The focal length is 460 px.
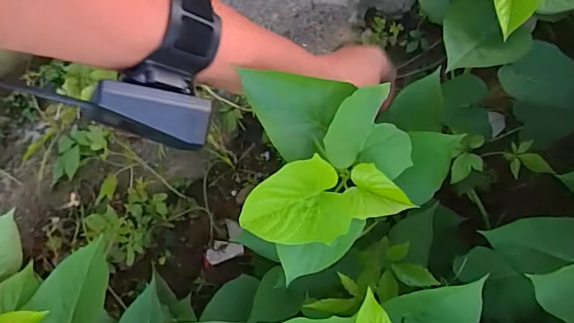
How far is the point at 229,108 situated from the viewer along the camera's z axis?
1.935 feet

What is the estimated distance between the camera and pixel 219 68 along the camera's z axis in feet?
0.977

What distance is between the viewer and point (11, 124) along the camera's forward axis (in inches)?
60.49

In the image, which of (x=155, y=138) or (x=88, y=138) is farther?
(x=88, y=138)

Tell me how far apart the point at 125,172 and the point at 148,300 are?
0.274 metres

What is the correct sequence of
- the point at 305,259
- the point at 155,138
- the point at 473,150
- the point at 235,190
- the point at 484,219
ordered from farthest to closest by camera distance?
the point at 235,190, the point at 484,219, the point at 473,150, the point at 305,259, the point at 155,138

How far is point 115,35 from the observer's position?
0.252 meters

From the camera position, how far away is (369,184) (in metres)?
0.300

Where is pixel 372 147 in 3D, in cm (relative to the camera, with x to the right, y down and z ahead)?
(5.6, -0.9, 29.9)

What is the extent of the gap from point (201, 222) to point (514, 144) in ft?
1.231

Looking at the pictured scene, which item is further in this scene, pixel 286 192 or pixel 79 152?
pixel 79 152

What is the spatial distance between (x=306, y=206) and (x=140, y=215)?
339 millimetres

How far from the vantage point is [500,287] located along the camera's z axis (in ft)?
1.250

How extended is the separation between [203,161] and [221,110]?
0.070 m

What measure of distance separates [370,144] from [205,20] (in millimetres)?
130

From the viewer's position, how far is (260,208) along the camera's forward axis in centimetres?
29.8

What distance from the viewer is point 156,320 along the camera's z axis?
37.6 centimetres

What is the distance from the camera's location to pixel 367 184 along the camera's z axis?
0.301 metres

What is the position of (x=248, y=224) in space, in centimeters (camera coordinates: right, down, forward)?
(-2.5, 4.2, 30.0)

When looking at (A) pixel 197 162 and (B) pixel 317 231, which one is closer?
(B) pixel 317 231

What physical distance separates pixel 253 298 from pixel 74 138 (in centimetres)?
35.3

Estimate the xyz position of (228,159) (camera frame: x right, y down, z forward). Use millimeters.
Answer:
(-73, -3, 573)

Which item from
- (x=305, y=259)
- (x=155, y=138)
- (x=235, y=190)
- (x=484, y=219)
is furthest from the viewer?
(x=235, y=190)
